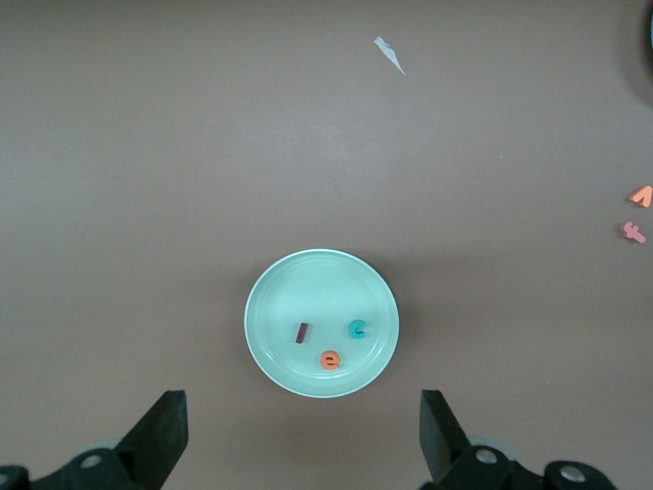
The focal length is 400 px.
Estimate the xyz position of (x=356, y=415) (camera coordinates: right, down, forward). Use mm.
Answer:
(37, 229, 543)

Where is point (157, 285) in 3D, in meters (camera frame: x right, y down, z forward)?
(-0.232, 0.048, 0.531)

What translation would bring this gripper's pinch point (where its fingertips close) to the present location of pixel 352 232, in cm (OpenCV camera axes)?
(4.0, -8.4, 34.7)

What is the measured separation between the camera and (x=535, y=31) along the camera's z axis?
47.0cm

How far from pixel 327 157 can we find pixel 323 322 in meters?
0.213

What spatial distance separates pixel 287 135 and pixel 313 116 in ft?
0.132

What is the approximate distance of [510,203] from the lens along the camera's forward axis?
0.498 metres

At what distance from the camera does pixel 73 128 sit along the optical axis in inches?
19.99

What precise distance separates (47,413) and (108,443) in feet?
0.318

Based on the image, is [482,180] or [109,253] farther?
[109,253]

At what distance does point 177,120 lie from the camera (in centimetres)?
50.1

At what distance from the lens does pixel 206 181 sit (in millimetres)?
510

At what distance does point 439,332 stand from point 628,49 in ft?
1.346

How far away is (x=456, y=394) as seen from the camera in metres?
0.533

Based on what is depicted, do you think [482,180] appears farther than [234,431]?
No

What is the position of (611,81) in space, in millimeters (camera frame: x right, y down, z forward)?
(341, -203, 473)

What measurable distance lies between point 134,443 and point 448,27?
1.719 feet

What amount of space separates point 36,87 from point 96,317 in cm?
31.0

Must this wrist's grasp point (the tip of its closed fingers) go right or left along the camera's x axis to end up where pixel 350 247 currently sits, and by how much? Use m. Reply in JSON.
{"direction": "right", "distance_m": 0.037}

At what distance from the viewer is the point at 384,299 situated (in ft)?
1.665

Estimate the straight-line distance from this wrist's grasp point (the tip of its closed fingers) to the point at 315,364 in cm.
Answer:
37.6

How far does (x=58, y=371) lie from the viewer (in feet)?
1.815

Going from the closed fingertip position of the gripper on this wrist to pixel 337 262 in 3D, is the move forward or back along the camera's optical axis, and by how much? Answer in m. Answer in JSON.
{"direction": "forward", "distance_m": 0.343}

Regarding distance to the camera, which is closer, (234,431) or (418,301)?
(418,301)

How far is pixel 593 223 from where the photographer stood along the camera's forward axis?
0.496 metres
